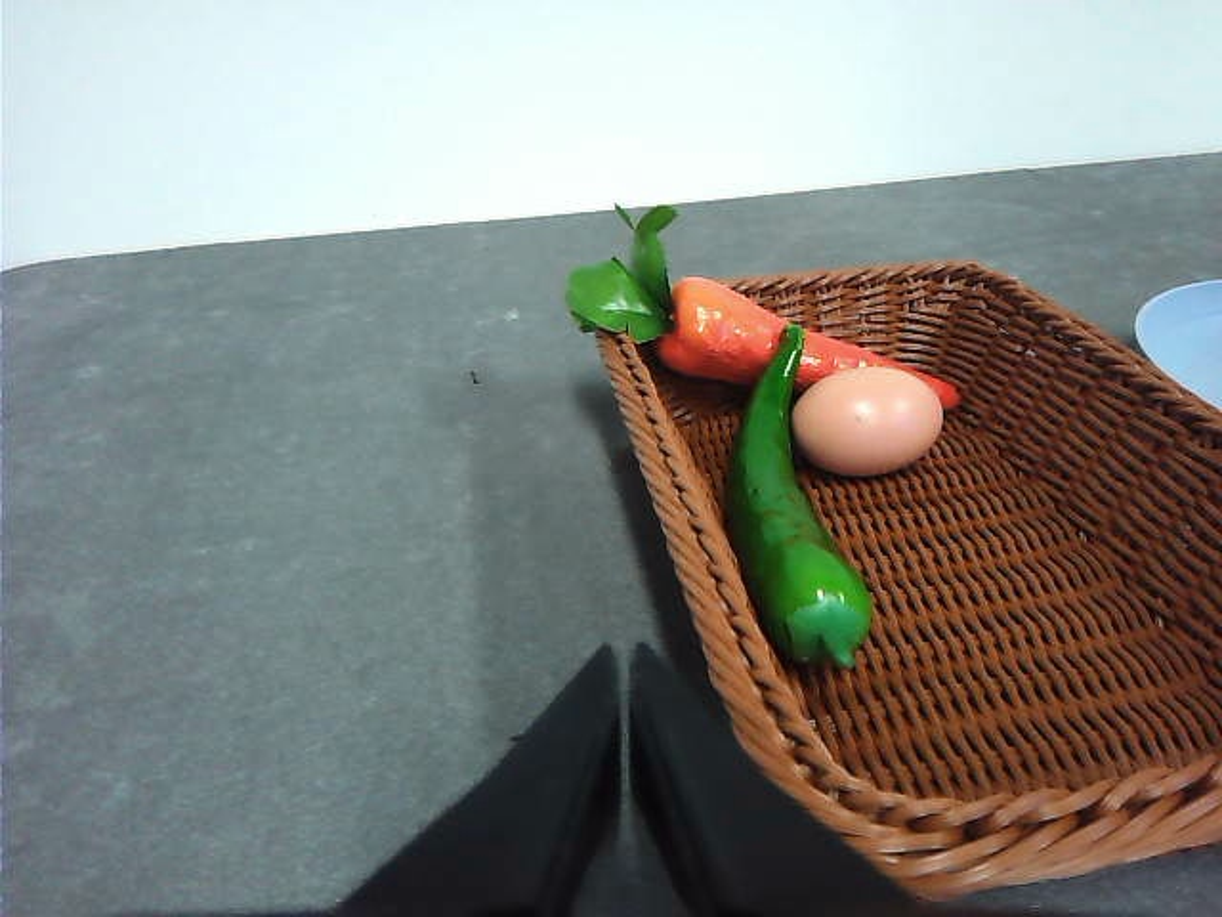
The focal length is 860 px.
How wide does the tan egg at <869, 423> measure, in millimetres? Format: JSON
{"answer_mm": 58}

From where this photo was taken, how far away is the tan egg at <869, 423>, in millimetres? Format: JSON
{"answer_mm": 337}

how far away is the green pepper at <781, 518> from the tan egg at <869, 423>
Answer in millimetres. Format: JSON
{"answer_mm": 73}

